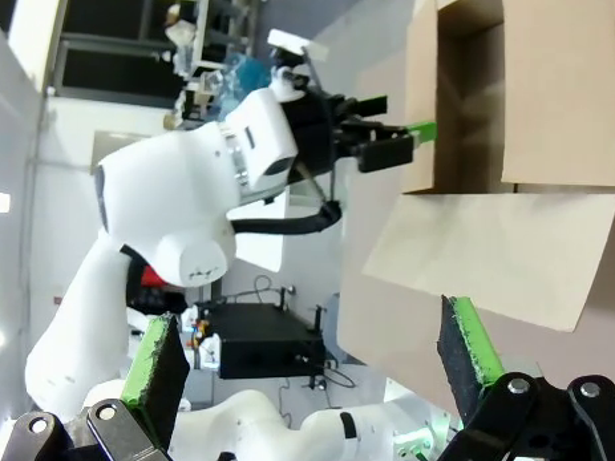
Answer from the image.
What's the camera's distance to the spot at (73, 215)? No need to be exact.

4.73 m.

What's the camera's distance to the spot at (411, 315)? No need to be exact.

0.79 m.

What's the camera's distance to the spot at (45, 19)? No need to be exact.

4.11 m.

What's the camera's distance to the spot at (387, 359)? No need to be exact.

0.85 m.

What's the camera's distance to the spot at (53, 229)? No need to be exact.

4.68 m.

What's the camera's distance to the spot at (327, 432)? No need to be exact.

0.82 m.

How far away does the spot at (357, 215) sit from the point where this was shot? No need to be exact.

0.99 m.

